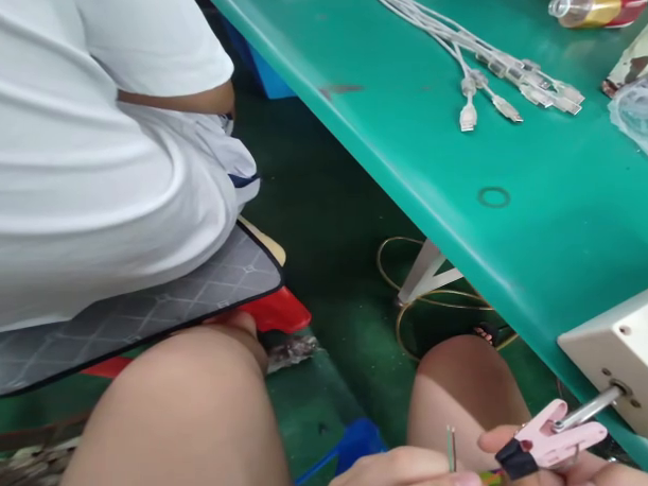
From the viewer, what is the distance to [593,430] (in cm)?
12.4

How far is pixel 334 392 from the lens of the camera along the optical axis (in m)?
0.889

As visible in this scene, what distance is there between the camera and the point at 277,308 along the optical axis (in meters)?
0.891

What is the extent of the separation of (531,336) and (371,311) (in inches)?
33.07

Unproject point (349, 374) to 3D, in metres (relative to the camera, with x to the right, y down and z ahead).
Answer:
(0.075, 0.485, 0.919)

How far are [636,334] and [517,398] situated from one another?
0.841ft

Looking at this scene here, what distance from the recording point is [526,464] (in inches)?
5.00

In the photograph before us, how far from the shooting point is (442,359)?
0.393 metres

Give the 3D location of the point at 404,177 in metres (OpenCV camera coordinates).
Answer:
(0.072, -0.076, 0.289)

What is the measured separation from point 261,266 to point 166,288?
0.121m

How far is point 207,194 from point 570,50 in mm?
648

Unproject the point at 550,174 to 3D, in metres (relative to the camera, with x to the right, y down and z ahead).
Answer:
(0.216, -0.090, 0.275)

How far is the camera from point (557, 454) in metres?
0.125

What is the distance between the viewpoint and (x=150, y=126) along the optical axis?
44.9cm

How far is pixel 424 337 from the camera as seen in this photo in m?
0.932

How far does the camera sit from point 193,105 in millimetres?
413
